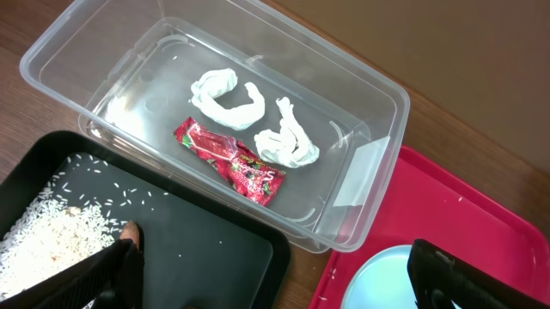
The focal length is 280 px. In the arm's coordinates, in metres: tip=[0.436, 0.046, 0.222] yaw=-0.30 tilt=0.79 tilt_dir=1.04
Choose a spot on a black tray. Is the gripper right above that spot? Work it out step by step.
Black tray: pixel (218, 254)
Going straight down, the gripper lands at: (227, 247)
Offset right in the image ~ -0.009 m
Offset up in the image ~ -0.008 m
Image right, in the arm's axes = (cos(yaw), sin(yaw)) = (cos(-0.30), sin(-0.30)) = (0.955, -0.296)
Image up, in the arm's axes = (-sin(yaw), cos(yaw)) = (0.296, 0.955)
Move = offset right * image right + offset up * image up = -0.009 * (0.955, -0.296) + (-0.008) * (0.296, 0.955) = (-0.011, -0.005) m
Goal = tip + move = (0.436, 0.046) + (-0.011, -0.005) = (0.425, 0.041) m
Length of the move = sqrt((-0.011)**2 + (-0.005)**2) = 0.012 m
Lined up (within 0.02 m)? 0.012 < 0.02, so yes
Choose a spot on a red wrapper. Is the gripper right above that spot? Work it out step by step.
Red wrapper: pixel (251, 176)
Going straight down, the gripper lands at: (227, 247)
Offset right in the image ~ 0.021 m
Offset up in the image ~ 0.078 m
Image right, in the arm's axes = (cos(yaw), sin(yaw)) = (cos(-0.30), sin(-0.30)) = (0.955, -0.296)
Image up, in the arm's axes = (-sin(yaw), cos(yaw)) = (0.296, 0.955)
Move = offset right * image right + offset up * image up = 0.021 * (0.955, -0.296) + 0.078 * (0.296, 0.955) = (0.043, 0.068) m
Goal = tip + move = (0.436, 0.046) + (0.043, 0.068) = (0.479, 0.114) m
Length of the move = sqrt(0.043**2 + 0.068**2) = 0.080 m
Lined up (within 0.02 m)? 0.080 >= 0.02, so no
